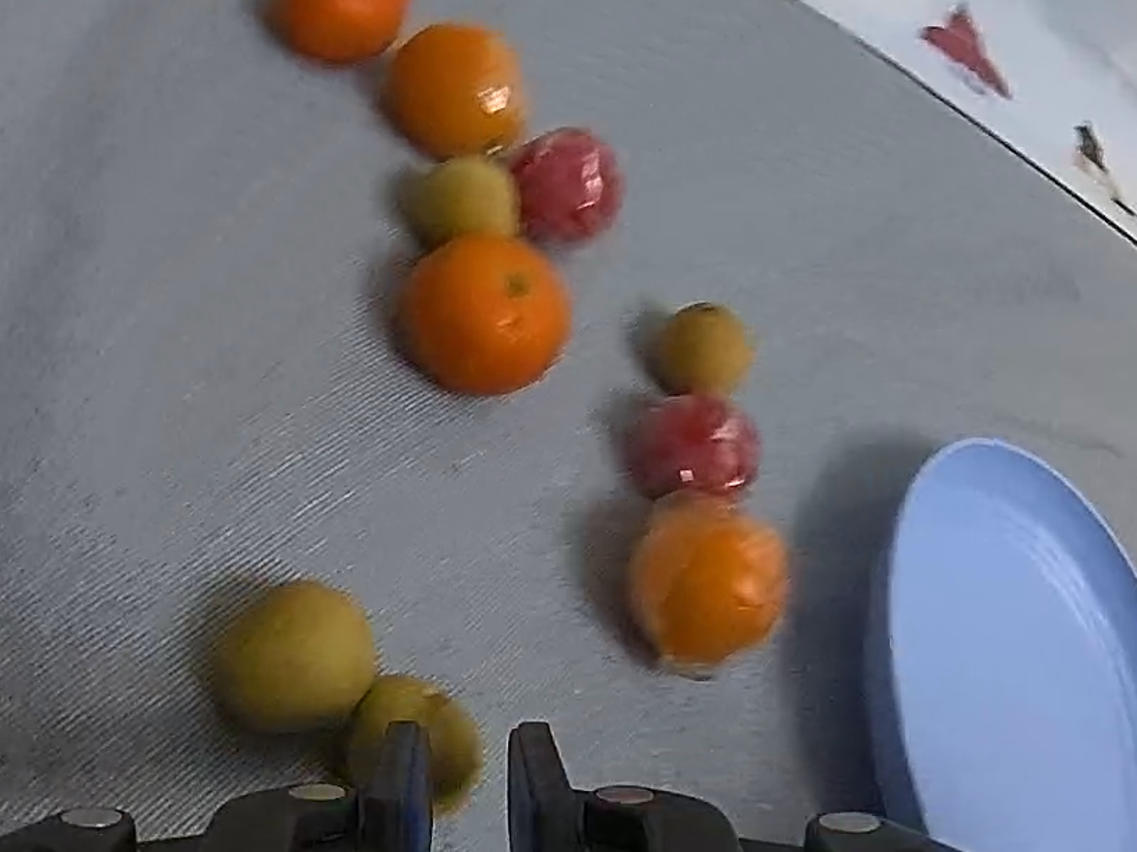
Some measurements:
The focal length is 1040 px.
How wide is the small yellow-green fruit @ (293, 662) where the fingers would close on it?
3 cm
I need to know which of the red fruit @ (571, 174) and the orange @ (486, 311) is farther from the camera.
the red fruit
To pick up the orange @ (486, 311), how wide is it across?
4 cm
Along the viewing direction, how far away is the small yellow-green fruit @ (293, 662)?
18 cm
